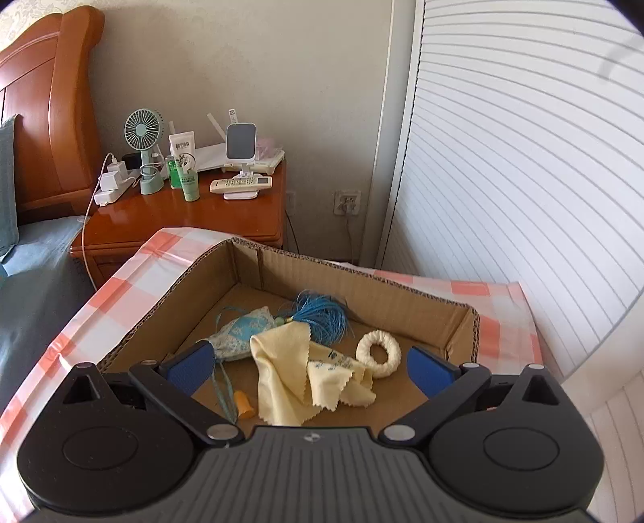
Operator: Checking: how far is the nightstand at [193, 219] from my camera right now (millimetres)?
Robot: 566 millimetres
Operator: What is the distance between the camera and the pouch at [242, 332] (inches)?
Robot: 10.1 inches
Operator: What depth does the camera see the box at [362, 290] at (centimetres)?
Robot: 27.5 centimetres
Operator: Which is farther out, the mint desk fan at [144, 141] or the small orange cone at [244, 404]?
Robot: the mint desk fan
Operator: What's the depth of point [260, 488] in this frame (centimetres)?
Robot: 4.1 centimetres
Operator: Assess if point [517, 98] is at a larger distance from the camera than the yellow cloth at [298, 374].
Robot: yes
